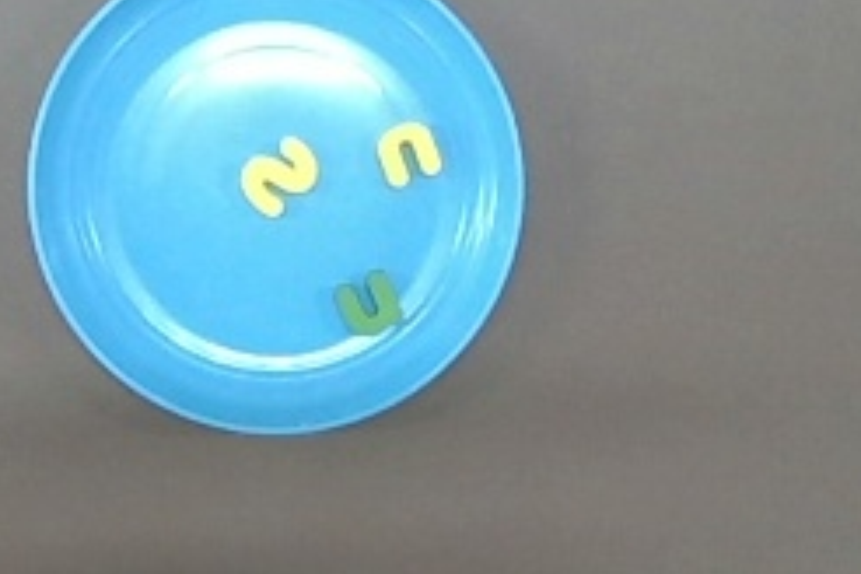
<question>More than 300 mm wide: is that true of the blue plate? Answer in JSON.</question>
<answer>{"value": false}</answer>
